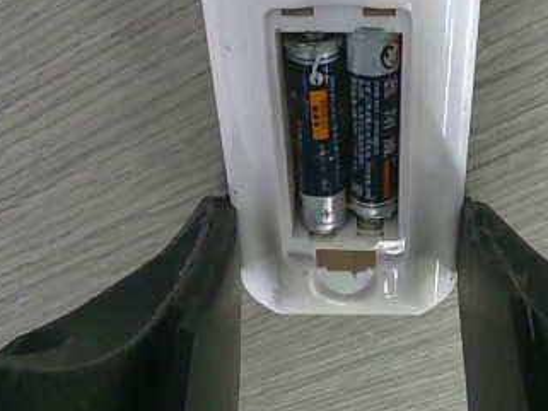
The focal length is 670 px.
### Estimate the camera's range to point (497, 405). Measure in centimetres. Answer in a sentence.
The range from the camera to point (497, 405) is 9.9 centimetres.

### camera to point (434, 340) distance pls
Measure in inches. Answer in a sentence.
The depth of point (434, 340) is 7.1 inches.

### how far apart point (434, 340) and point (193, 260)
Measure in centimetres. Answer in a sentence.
Going straight from point (434, 340) to point (193, 260) covers 9.5 centimetres.

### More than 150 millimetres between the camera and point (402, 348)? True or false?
true

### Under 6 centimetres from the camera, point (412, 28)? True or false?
false

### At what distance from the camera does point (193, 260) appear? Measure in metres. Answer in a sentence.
The range from the camera to point (193, 260) is 0.107 metres.

